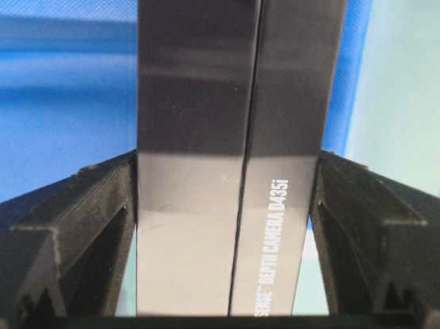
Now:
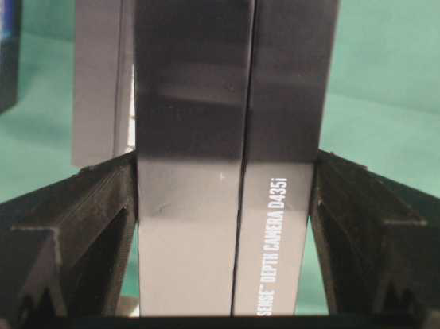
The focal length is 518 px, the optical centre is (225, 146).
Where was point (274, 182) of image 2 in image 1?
moved
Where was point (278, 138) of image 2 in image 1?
moved
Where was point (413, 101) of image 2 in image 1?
out of view
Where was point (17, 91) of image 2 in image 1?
out of view
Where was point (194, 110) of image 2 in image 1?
moved
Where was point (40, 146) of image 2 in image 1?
out of view
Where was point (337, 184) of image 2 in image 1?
on the gripper
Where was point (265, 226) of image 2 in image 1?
moved
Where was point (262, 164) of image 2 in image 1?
moved
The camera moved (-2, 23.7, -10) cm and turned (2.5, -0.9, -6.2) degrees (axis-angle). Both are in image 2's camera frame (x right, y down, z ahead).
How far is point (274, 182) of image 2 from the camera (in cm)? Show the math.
Match in image 1: it moved, so can't triangulate
Estimated depth ≈ 14.4 cm
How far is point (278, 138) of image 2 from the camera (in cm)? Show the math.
Match in image 1: it moved, so can't triangulate
Estimated depth ≈ 13.8 cm
